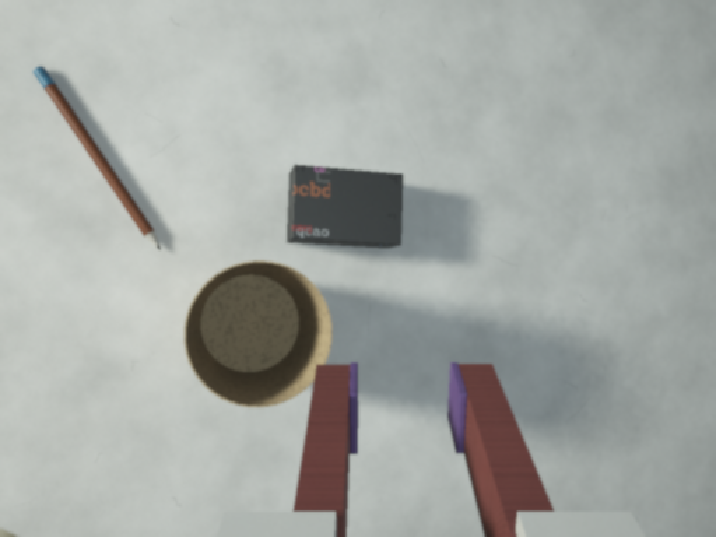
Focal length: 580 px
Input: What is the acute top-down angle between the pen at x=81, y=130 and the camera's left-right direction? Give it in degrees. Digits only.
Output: 56
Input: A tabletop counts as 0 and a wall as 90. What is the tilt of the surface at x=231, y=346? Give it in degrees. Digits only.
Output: 0
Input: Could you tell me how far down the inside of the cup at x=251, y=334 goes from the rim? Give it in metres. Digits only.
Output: 0.106
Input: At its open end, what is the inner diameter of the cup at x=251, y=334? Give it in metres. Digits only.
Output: 0.078
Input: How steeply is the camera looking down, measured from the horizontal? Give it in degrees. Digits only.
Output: 76
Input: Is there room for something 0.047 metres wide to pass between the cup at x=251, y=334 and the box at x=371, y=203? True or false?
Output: False
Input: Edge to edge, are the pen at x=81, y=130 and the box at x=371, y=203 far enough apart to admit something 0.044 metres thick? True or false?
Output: True
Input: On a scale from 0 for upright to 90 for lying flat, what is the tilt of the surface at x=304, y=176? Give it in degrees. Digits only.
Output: 90
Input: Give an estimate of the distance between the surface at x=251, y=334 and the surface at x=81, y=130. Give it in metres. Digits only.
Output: 0.182
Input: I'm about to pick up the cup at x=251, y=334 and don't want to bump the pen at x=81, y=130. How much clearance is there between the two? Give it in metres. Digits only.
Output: 0.046
